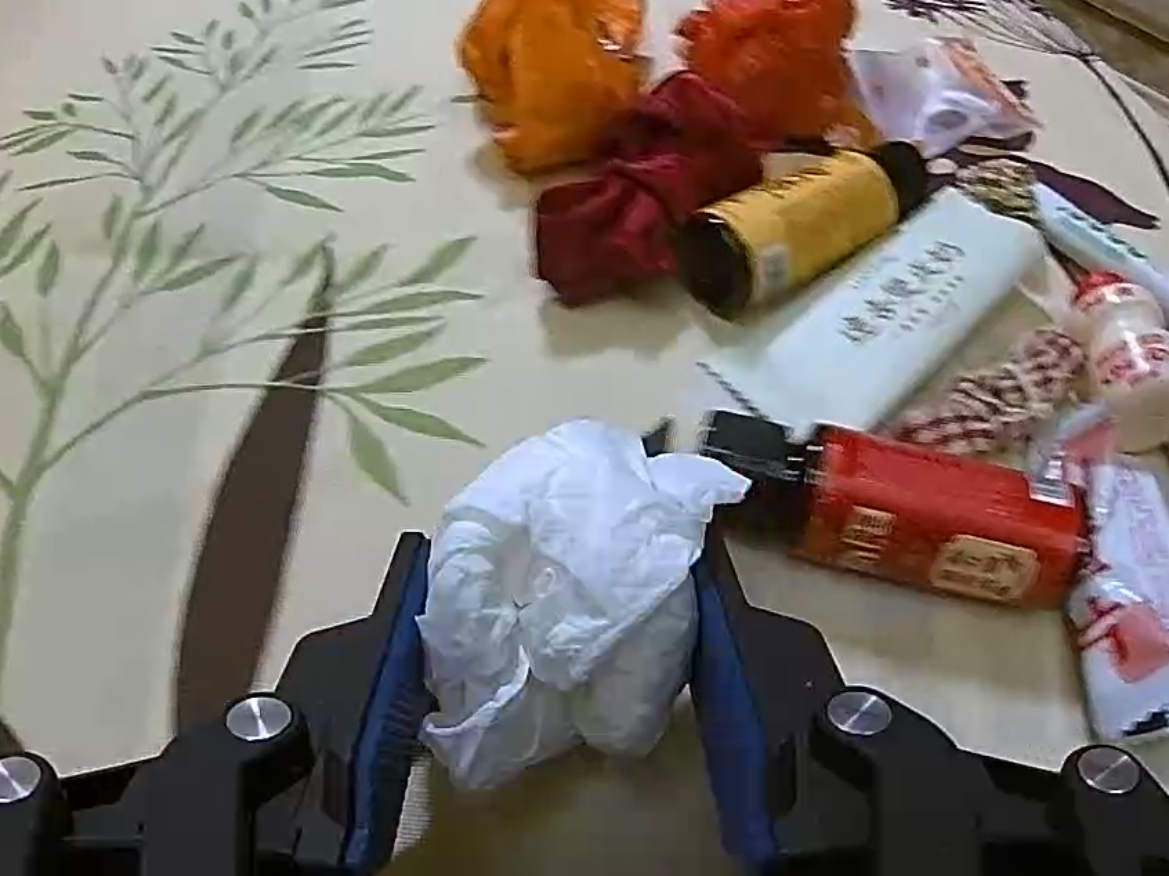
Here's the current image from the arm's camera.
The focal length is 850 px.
**Question:** Which has the larger distance to the camera, the white box or the red bottle seen at x=926, y=532? Reply in plain English.
**Answer:** the white box

**Question:** Checking: how far is the small yogurt bottle seen at x=1133, y=366 from my camera right now in cm? Roughly is fine. Reply in plain English.
**Answer:** The depth is 15 centimeters.

**Question:** Width across the crumpled white tissue, please. [cm] Roughly is fine. Reply in plain English.
**Answer:** Close to 3 centimeters.

**Question:** In terms of depth, which comes first from the camera: the crumpled white tissue or the yellow bottle seen at x=802, y=235? Reply in plain English.
**Answer:** The crumpled white tissue is the nearer one.

